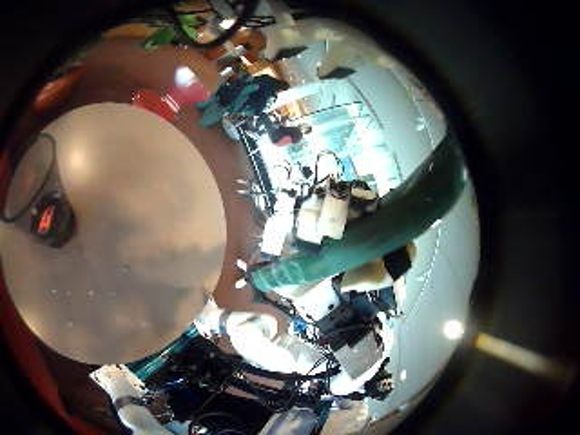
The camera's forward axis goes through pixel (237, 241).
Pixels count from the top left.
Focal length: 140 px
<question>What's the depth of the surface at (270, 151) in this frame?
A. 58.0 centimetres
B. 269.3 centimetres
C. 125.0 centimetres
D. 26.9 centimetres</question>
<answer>B.</answer>
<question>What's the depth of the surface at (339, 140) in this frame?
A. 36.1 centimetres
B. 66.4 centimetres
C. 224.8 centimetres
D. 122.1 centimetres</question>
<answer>C.</answer>
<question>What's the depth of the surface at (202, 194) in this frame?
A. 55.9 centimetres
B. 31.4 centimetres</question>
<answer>A.</answer>
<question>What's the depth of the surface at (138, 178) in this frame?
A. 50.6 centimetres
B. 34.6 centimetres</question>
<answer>B.</answer>
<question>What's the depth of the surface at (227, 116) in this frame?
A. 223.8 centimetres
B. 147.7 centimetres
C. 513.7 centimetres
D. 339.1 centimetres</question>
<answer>A.</answer>
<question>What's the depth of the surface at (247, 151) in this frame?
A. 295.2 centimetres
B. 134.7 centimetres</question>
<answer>A.</answer>
